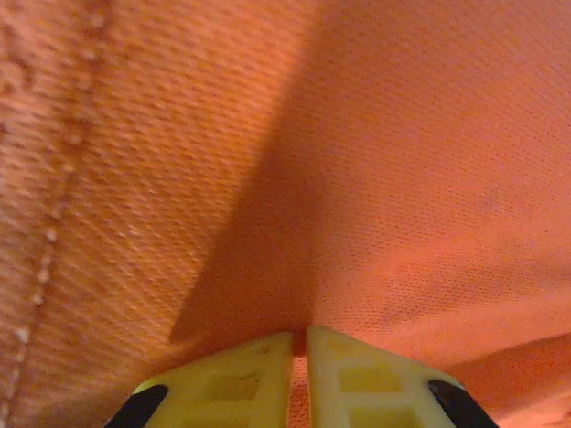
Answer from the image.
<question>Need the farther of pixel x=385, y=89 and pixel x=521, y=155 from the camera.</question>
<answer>pixel x=521, y=155</answer>
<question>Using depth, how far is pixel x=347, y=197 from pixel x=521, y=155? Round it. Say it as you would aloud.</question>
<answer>six centimetres</answer>
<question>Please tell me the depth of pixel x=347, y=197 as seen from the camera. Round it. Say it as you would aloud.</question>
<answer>eight centimetres</answer>
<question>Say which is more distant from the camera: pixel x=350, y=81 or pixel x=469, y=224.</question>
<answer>pixel x=469, y=224</answer>
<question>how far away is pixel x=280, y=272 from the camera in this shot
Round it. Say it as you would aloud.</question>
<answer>eight centimetres</answer>
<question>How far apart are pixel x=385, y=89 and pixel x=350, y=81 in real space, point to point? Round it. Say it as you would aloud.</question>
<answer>one centimetre</answer>
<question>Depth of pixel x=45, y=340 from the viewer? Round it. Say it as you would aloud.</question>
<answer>six centimetres</answer>
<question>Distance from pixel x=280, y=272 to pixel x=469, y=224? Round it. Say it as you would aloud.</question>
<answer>six centimetres</answer>
